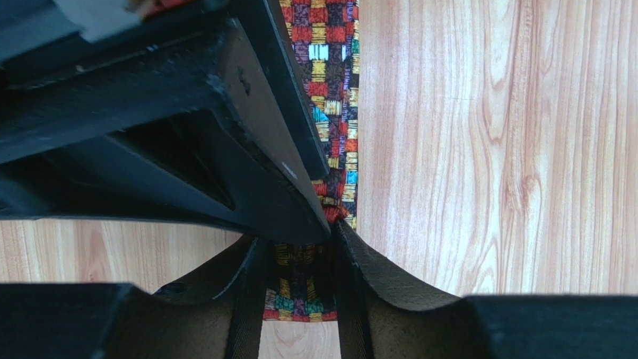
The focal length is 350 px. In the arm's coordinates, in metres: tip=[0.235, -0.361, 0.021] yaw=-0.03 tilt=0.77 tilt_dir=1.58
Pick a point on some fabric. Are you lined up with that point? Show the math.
Fabric: at (321, 11)
Going straight down, the gripper lands at: (301, 226)
Gap right in the image ~ 0.007 m
Gap up in the image ~ 0.088 m
Image right, in the arm's axes = (cos(yaw), sin(yaw)) = (cos(-0.03), sin(-0.03)) = (1.000, -0.030)
Image up, in the arm's axes = (-sin(yaw), cos(yaw)) = (0.030, 1.000)
Move = gap right * image right + gap up * image up = 0.007 * (1.000, -0.030) + 0.088 * (0.030, 1.000) = (0.010, 0.088) m
New position = tip + move = (0.235, -0.361) + (0.010, 0.088) = (0.245, -0.273) m
Distance to move = sqrt(0.010**2 + 0.088**2) = 0.089 m
Lined up (within 0.02 m)? 0.089 >= 0.02, so no
